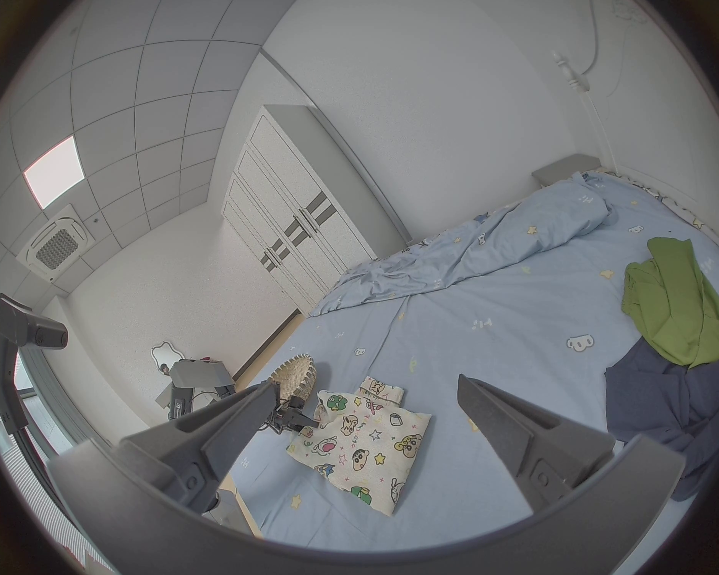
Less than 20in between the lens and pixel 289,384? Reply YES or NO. NO
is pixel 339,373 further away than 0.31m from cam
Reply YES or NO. YES
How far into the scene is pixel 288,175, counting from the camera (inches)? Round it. roughly 55in
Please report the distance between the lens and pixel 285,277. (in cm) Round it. roughly 229cm
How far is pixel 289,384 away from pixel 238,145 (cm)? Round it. roughly 289cm
